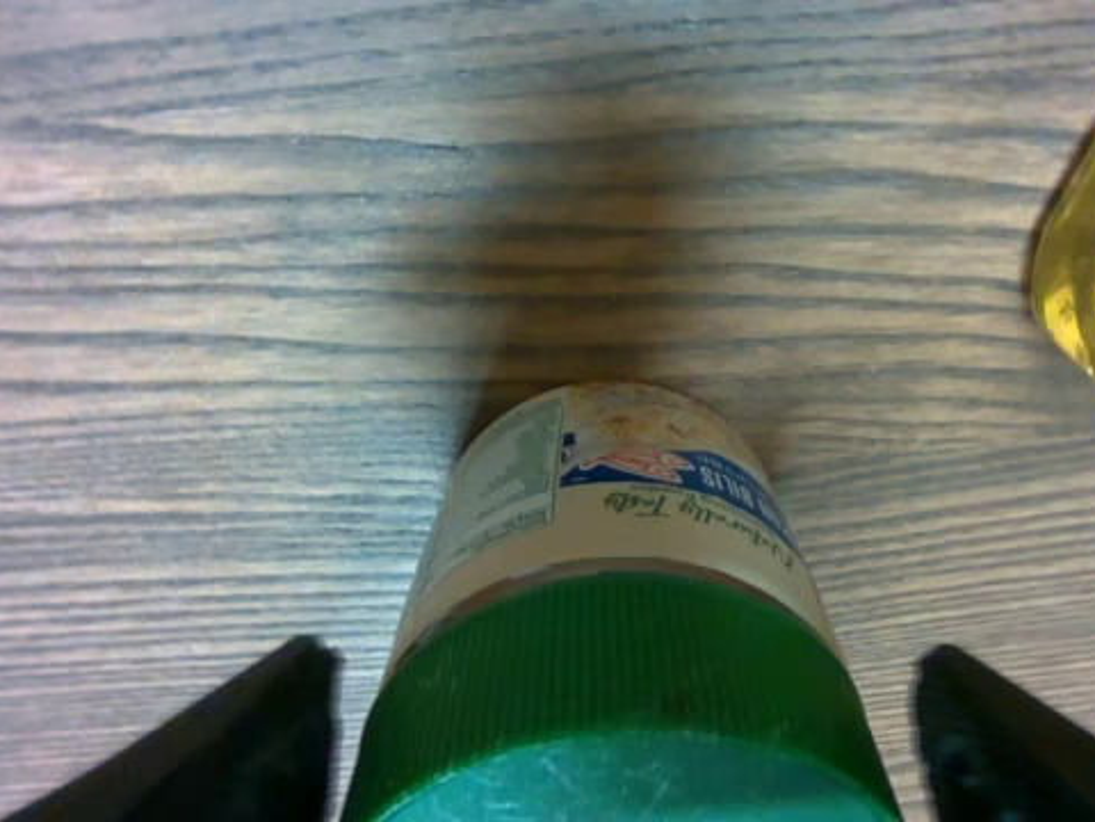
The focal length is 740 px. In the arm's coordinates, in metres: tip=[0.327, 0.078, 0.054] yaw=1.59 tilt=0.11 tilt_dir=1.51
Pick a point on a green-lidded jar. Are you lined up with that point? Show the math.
Green-lidded jar: pixel (619, 686)
Where the gripper would land: (615, 452)
Error right in the image ~ -0.004 m
Error up in the image ~ 0.020 m, ignoring height (the point only appears below the landing spot because of the viewpoint)
Image right, in the arm's axes = (cos(yaw), sin(yaw)) = (cos(1.59), sin(1.59)) = (-0.019, 1.000)
Image up, in the arm's axes = (-sin(yaw), cos(yaw)) = (-1.000, -0.019)
Move = error right * image right + error up * image up = -0.004 * (-0.019, 1.000) + 0.020 * (-1.000, -0.019) = (-0.020, -0.004) m
Target = tip + move = (0.327, 0.078) + (-0.020, -0.004) = (0.307, 0.074) m
Length of the move = sqrt((-0.020)**2 + (-0.004)**2) = 0.02040 m
Lined up (within 0.02 m)? 0.02040 >= 0.02, so no
